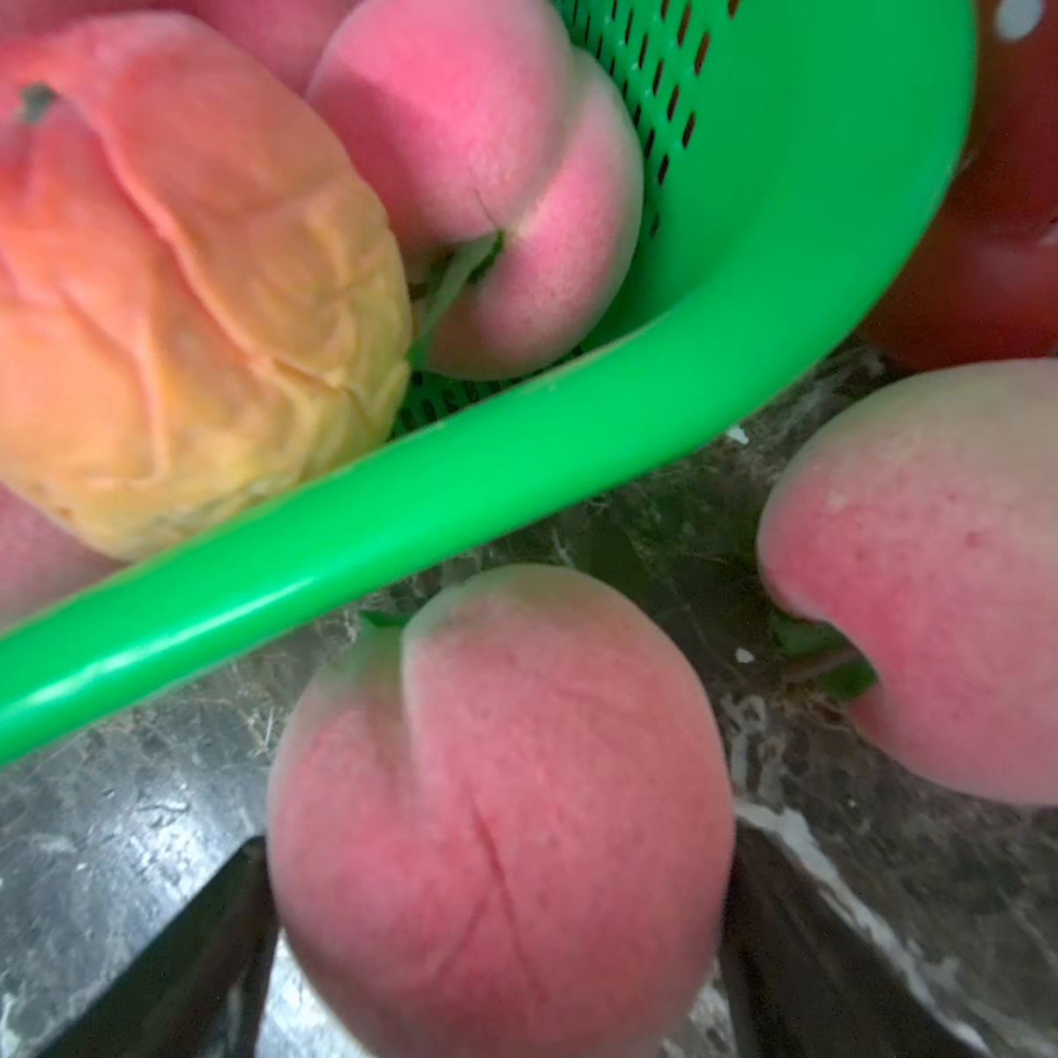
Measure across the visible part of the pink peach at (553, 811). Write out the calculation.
True size ≈ 6.2 cm
Edge pixels: (268, 811), (733, 811)
Apparent size = 733 - 268 = 465 px
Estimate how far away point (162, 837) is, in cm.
16.2
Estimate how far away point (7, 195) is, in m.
0.060
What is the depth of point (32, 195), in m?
0.061
